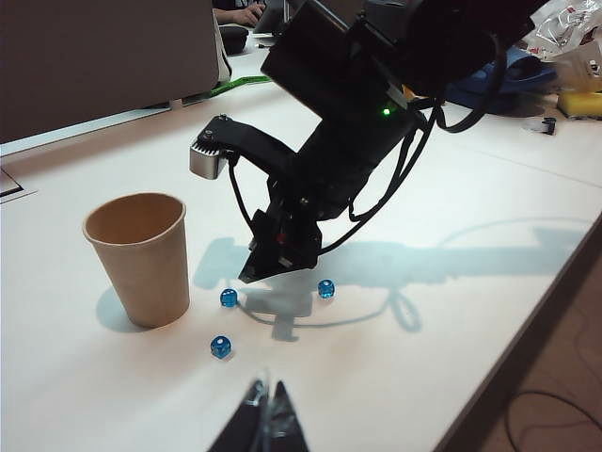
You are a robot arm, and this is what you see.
Please estimate the real-world length of the tan paper cup, taking its longest visible dimension. I need it in mm.
around 108 mm
